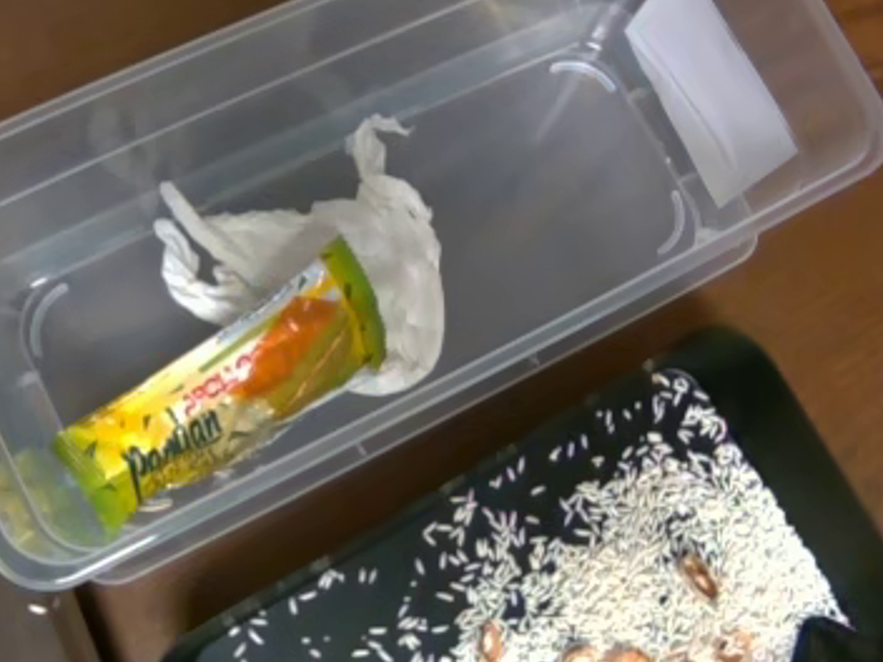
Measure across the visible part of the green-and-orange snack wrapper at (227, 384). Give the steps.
True size ≈ 4.3 cm
Opposite edges: (200, 346), (266, 441)
Apparent size = √((266 − 200)² + (441 − 346)²) = 116 px
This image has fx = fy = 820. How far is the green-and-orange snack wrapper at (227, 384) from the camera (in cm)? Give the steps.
Depth = focal length × true size ÷ apparent size = 820 × 4.3 ÷ 116 = 30.4 cm
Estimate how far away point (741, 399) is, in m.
0.35
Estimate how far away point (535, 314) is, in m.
0.36
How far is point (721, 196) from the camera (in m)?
0.36
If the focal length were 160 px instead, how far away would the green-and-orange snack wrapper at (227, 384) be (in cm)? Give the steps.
Depth = focal length × true size ÷ apparent size = 160 × 4.3 ÷ 116 = 5.9 cm
